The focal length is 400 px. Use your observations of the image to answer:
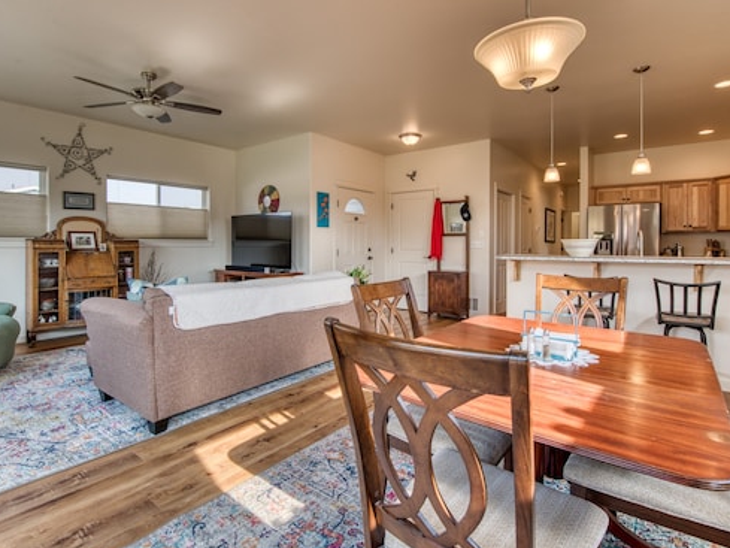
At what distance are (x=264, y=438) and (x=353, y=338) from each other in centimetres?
187

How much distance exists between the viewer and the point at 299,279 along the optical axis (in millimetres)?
3333

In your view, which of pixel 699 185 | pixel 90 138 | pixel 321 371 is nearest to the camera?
pixel 321 371

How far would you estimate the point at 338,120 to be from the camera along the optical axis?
5109 millimetres

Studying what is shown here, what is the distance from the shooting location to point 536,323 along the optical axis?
1987 mm

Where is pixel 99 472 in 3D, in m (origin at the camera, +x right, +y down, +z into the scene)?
(-1.35, 1.00, 2.04)

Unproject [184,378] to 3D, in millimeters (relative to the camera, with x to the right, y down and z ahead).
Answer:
(-1133, 648, 2508)

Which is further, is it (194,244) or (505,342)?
(194,244)

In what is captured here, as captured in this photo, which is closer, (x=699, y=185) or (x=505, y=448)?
(x=505, y=448)

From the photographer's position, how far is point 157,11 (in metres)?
2.67

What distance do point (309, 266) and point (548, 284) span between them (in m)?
4.00

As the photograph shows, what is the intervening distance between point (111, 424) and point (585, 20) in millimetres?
4223

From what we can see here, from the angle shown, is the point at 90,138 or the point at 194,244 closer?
the point at 90,138

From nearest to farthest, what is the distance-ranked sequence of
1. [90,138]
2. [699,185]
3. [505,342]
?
[505,342] → [90,138] → [699,185]

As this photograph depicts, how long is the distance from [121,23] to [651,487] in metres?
3.89

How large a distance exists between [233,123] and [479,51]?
426 cm

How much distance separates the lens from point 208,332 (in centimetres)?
260

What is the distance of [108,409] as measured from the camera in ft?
9.05

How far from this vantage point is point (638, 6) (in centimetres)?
270

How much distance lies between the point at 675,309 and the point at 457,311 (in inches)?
114

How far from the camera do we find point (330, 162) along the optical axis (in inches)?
238

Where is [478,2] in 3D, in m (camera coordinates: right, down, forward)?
(0.74, -1.78, 2.61)

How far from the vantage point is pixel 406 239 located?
7.04 metres
